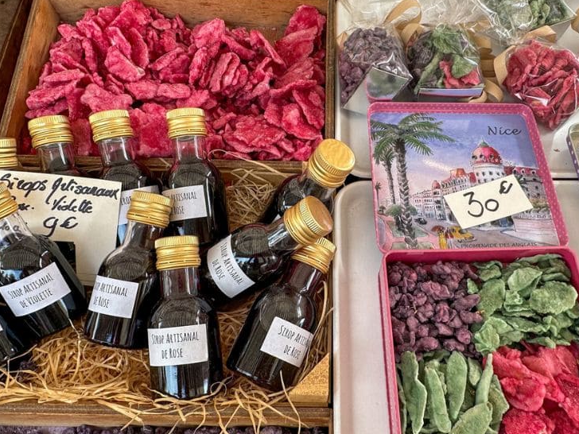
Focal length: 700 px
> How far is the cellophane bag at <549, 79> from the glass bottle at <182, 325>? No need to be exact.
0.39 meters
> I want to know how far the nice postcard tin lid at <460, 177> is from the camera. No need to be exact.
0.62 meters
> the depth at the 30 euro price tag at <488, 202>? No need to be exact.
0.60 meters
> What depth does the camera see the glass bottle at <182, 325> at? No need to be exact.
0.46 meters
